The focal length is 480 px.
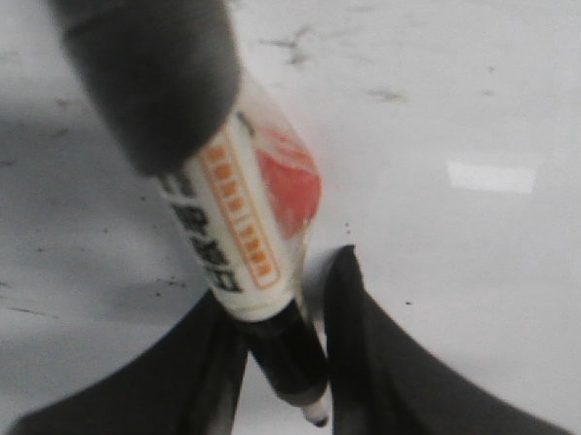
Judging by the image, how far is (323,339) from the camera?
0.448 feet

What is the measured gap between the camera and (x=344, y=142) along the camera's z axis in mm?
99

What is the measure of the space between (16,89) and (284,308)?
67 mm

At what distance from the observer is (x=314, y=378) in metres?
0.110

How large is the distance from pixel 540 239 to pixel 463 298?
0.027 meters

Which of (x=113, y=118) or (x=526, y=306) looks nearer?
(x=113, y=118)

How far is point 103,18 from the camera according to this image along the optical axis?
0.207 ft

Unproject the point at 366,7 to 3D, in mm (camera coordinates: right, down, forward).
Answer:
(13, -36, 80)

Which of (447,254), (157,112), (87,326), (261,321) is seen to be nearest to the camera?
(157,112)

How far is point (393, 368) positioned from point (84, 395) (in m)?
0.045

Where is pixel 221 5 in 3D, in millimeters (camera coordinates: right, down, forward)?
(-10, -32, 71)

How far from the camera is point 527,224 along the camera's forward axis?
0.113m

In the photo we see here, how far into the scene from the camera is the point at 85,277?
0.129m

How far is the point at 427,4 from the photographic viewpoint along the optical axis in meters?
0.080

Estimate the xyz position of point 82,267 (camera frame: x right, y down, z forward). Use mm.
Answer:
(-54, 13, 126)

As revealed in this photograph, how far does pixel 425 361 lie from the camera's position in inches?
3.14

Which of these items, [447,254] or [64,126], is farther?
[447,254]

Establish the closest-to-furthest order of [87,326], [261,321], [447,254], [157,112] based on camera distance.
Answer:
[157,112]
[261,321]
[447,254]
[87,326]

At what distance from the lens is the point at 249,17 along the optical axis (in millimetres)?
81

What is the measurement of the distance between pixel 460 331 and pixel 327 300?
0.048 meters

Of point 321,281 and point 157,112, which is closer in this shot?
point 157,112

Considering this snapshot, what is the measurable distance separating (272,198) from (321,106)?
0.88 inches
